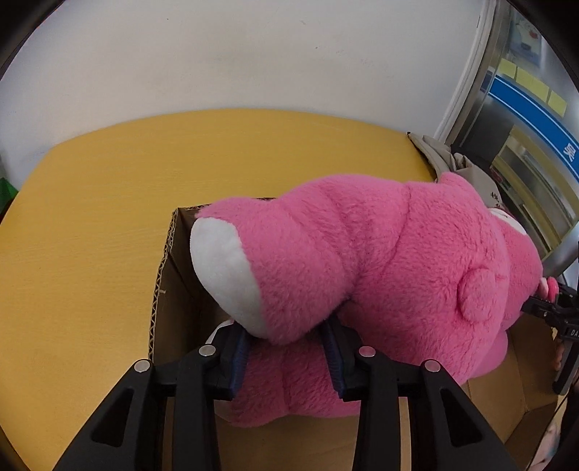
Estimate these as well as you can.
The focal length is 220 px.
Which is the more distant of the surface at (345, 84) and the yellow table at (108, 218)?

Of the surface at (345, 84) and the yellow table at (108, 218), the more distant from the viewpoint is the surface at (345, 84).

Okay, the surface at (139, 254) versus the pink plush bear at (380, 261): which one's closer to the camera?

Of the surface at (139, 254) and the pink plush bear at (380, 261), the camera is closer to the pink plush bear at (380, 261).

How much greater is the camera distance to the surface at (130, 184) than to the surface at (234, 420)?

Compared with the surface at (234, 420), the surface at (130, 184) is farther from the lens by 158 mm.

In this picture, how far from the camera is the surface at (253, 337)?

From the viewpoint of this photo, the surface at (253, 337) is 92 mm away.

Compared with the surface at (263, 418), is the surface at (374, 130) farther from the camera? True or false?

True

Let me check the distance from the yellow table at (108, 218) to the pink plush bear at (380, 261).

A string stretched from the yellow table at (108, 218) to the pink plush bear at (380, 261) would measure 270 mm.

